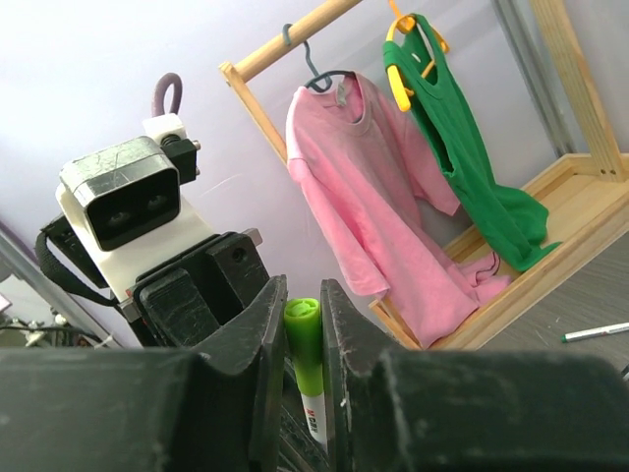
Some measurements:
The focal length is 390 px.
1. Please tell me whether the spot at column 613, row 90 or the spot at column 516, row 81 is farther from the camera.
spot at column 516, row 81
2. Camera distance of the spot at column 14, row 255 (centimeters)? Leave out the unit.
63.5
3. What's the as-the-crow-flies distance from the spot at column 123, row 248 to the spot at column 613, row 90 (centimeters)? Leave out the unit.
86.8
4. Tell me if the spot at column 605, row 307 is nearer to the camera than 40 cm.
No.
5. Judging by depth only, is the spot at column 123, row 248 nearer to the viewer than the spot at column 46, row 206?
Yes.
